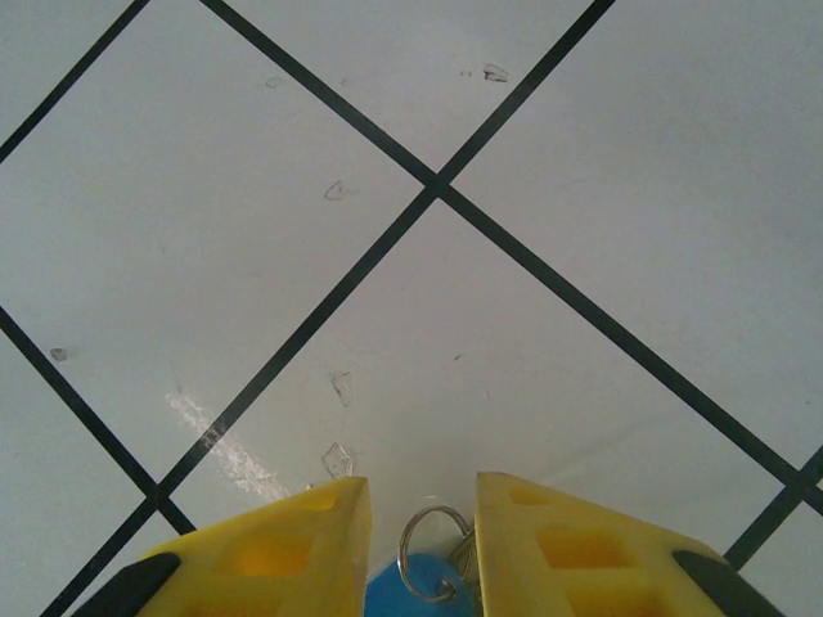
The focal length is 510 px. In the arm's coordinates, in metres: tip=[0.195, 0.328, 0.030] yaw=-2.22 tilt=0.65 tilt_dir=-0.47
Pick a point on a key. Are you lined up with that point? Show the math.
Key: pixel (409, 595)
Spot straight below the gripper: (433, 484)
Error right in the image ~ -0.005 m
Error up in the image ~ -0.021 m
Image right, in the arm's axes = (cos(yaw), sin(yaw)) = (cos(-2.22), sin(-2.22)) = (-0.605, -0.797)
Image up, in the arm's axes = (-sin(yaw), cos(yaw)) = (0.797, -0.605)
Move = error right * image right + error up * image up = -0.005 * (-0.605, -0.797) + (-0.021) * (0.797, -0.605) = (-0.014, 0.017) m
Target = tip + move = (0.195, 0.328) + (-0.014, 0.017) = (0.181, 0.345) m
Length of the move = sqrt((-0.014)**2 + 0.017**2) = 0.022 m
Lined up (within 0.02 m)? 0.022 >= 0.02, so no
